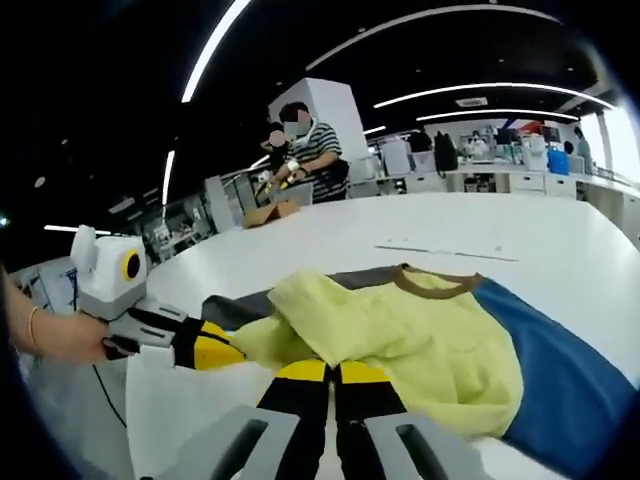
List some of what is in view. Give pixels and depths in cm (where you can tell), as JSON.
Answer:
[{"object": "blue sleeve", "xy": [545, 375]}, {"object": "brown collar", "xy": [435, 282], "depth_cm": 26.8}, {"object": "striped shirt", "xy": [316, 151]}]

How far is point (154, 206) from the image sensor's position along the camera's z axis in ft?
12.522

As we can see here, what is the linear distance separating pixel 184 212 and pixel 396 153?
16.294ft

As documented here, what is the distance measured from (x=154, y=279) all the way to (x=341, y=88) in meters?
3.535

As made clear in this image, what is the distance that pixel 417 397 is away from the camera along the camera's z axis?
132 mm

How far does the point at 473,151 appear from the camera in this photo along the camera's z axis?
12.495ft

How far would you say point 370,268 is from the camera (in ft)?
1.219

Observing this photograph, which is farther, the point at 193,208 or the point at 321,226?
the point at 193,208

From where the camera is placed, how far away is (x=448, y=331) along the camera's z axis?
185mm

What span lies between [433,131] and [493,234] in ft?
19.038

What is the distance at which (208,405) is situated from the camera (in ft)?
0.532

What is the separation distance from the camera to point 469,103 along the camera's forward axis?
3371mm

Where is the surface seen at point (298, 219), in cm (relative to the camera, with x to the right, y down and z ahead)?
(-14.5, -19.1, 101.1)

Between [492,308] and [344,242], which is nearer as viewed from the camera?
[492,308]

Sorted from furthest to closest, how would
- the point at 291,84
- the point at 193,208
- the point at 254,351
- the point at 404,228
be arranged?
the point at 193,208, the point at 291,84, the point at 404,228, the point at 254,351

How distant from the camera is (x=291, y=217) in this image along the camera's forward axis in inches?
44.01

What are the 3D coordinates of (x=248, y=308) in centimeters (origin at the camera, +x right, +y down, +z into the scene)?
(-13.9, 8.6, 34.3)

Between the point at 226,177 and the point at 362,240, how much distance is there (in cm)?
562.2
